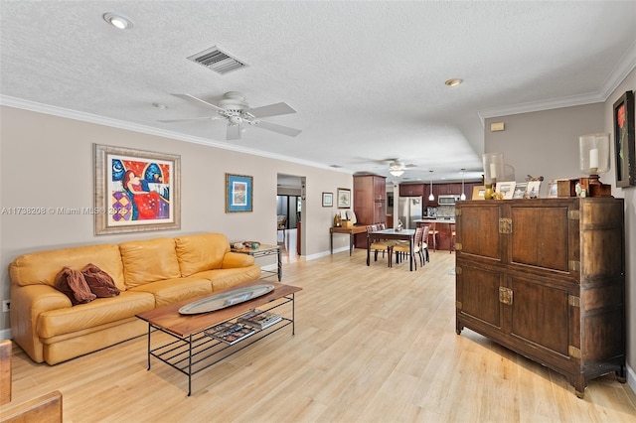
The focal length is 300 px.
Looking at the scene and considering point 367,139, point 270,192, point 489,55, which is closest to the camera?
point 489,55

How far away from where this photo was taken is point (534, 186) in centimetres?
267

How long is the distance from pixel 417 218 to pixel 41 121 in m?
11.1

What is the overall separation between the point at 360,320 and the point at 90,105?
12.4 ft

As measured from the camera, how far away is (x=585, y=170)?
234 cm

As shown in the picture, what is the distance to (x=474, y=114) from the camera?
346 centimetres

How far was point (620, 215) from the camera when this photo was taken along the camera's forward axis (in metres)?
2.31

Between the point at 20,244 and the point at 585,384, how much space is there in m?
5.10

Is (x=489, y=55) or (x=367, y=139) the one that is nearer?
(x=489, y=55)

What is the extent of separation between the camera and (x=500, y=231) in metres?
2.66

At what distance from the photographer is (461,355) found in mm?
2676

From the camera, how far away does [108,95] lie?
2910 millimetres

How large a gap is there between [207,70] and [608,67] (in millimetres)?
3112

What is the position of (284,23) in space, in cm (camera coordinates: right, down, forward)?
(-20, -112, 177)

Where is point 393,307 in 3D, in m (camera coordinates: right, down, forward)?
(0.99, 1.27, 3.95)

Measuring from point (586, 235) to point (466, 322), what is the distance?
4.40 feet

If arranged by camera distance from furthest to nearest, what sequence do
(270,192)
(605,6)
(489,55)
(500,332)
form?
(270,192) > (500,332) > (489,55) > (605,6)

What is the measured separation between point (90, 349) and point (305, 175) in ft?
17.2

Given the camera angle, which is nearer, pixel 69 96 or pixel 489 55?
pixel 489 55

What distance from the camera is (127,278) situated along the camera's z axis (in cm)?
353

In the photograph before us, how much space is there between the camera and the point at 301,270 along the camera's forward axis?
6.15 meters

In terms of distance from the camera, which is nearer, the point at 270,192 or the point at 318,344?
the point at 318,344

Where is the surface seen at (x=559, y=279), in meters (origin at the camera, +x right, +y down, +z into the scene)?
(1.81, 0.51, 2.24)
